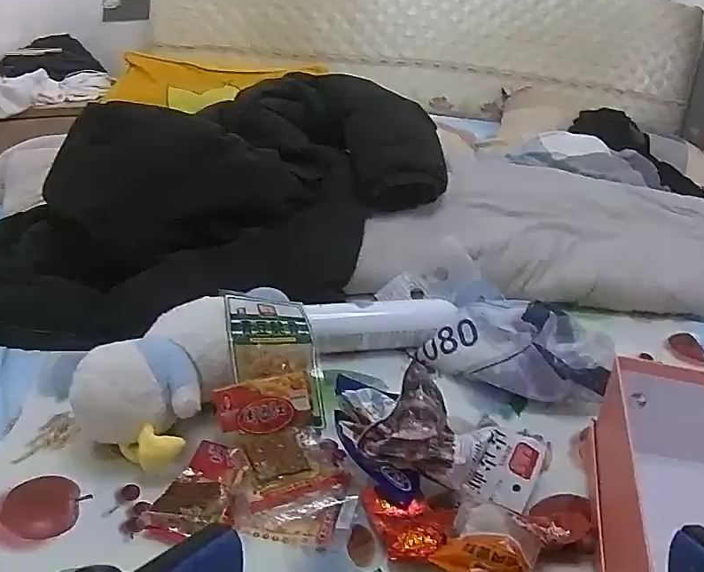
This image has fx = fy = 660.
Query: Has pixel (100, 197) got more than 15in of space between it and the camera?
Result: yes
Query: Need depth of pixel (268, 524) from the camera.
Result: approximately 22.1in
Query: Looking at this photo, what's the depth of pixel (19, 448)?
Result: approximately 24.4in
Query: Is pixel (249, 362) at a shallower depth than pixel (76, 507)?
Result: no
